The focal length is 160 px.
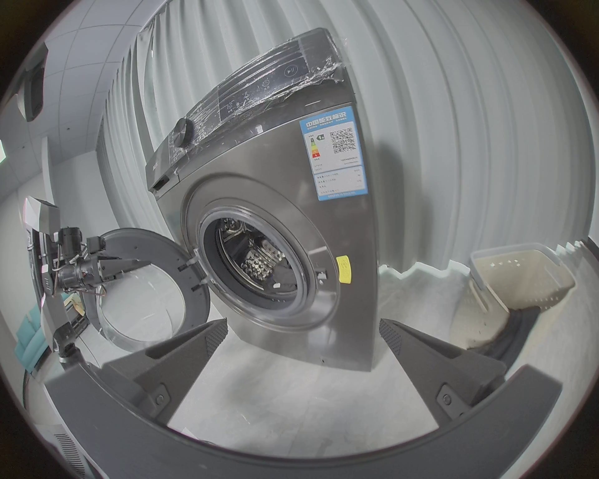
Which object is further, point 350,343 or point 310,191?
point 350,343

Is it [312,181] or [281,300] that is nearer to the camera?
[312,181]

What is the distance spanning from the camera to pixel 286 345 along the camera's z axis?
19.81 inches

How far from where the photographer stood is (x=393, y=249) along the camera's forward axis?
78.2cm

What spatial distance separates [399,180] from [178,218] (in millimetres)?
817

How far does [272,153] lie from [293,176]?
0.045 metres

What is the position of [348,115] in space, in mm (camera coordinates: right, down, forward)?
(56, -143, 156)

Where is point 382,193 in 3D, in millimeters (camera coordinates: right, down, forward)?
(390, -215, 704)

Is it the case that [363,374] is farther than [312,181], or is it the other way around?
[363,374]

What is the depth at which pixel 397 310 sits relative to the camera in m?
0.631

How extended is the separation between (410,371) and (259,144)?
0.280 meters

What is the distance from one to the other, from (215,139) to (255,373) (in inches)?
30.74

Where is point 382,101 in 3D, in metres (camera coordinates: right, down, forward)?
(0.332, -0.552, 0.484)

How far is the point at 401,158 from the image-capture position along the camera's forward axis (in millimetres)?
550

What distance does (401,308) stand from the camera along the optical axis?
2.067 ft

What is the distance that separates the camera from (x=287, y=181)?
225 millimetres

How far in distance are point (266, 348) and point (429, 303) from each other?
2.477ft

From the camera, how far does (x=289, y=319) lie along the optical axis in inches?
16.08

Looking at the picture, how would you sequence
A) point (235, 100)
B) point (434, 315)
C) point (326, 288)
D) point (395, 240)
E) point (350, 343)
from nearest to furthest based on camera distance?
point (235, 100) → point (326, 288) → point (350, 343) → point (434, 315) → point (395, 240)

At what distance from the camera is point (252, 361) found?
58.4 centimetres

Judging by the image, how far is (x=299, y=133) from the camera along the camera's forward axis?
185 mm

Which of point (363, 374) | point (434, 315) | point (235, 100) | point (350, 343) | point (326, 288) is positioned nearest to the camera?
point (235, 100)

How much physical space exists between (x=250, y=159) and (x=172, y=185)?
26.4 cm
